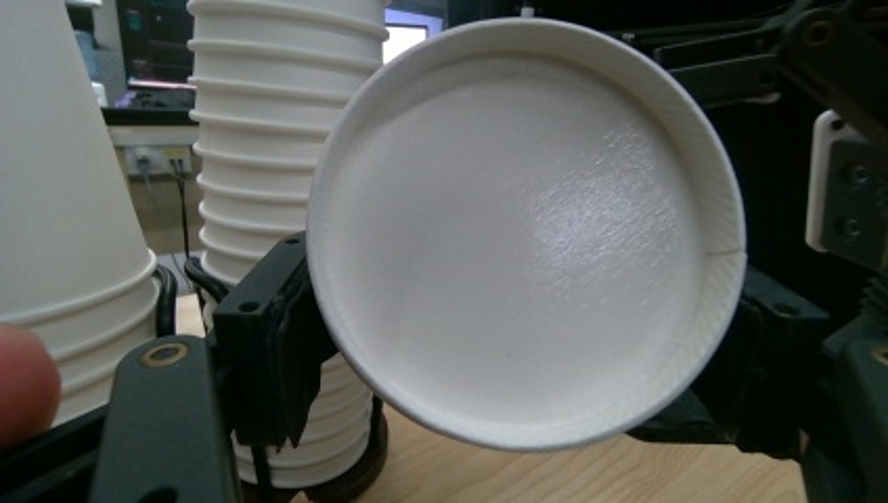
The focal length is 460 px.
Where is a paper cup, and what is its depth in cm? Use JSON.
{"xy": [522, 231], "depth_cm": 8.3}
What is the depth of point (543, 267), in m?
0.08
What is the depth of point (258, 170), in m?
0.19
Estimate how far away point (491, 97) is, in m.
0.08
